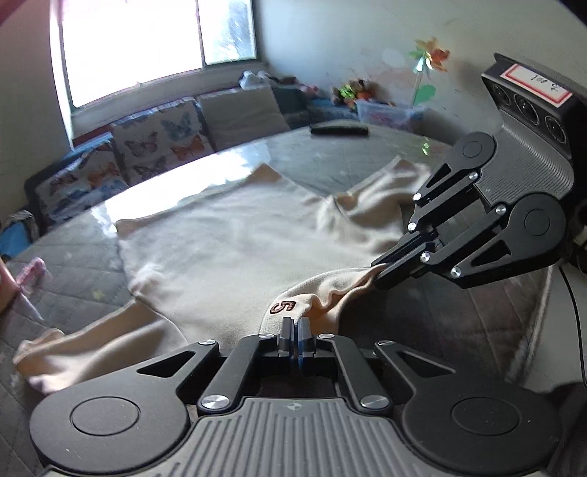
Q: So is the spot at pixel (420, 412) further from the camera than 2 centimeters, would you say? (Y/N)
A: Y.
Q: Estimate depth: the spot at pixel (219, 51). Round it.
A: About 218 centimeters.
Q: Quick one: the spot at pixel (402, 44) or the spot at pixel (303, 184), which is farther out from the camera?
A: The spot at pixel (402, 44) is the farther one.
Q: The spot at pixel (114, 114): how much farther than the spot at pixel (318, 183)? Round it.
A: That's about 133 centimeters.
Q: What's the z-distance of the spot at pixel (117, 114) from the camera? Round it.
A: It's 179 centimeters away.
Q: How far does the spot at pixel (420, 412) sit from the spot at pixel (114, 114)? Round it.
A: Looks like 270 centimeters.
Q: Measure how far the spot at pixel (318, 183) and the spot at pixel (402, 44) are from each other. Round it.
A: About 171 centimeters apart.
